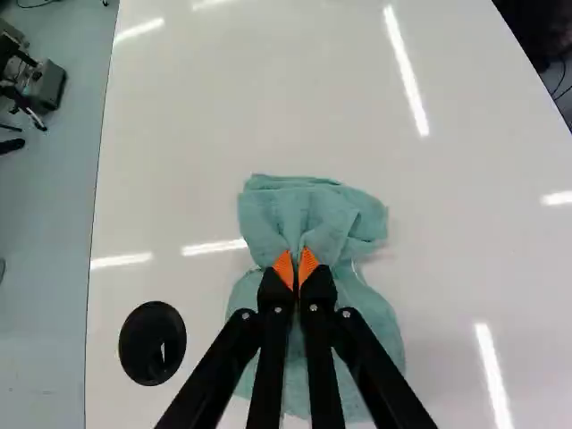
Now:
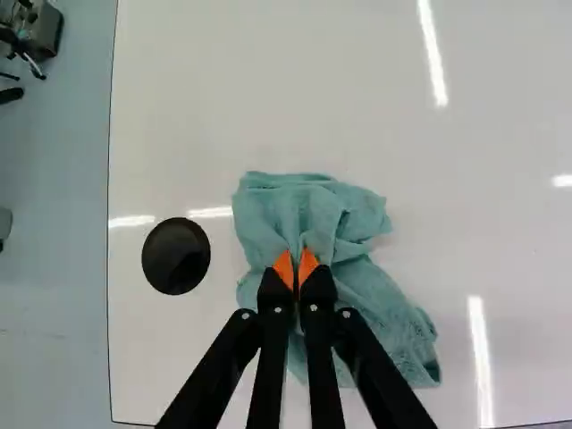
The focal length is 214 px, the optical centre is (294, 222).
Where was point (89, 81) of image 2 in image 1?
[89, 133]
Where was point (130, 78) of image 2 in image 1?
[116, 164]
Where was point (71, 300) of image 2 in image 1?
[58, 353]
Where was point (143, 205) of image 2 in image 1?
[122, 290]
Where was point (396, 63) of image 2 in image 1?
[356, 152]
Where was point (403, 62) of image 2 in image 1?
[363, 150]
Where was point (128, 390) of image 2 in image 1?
out of view
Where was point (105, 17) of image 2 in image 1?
[106, 74]
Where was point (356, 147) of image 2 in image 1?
hidden
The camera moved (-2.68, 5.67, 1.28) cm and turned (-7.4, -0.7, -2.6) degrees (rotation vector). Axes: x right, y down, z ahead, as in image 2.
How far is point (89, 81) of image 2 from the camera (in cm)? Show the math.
In image 1: (89, 133)
Lens distortion: too large to triangulate
Depth by eye ≈ 132.9 cm
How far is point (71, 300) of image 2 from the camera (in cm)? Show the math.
In image 1: (58, 353)
Lens distortion: too large to triangulate
Depth by eye ≈ 116.8 cm
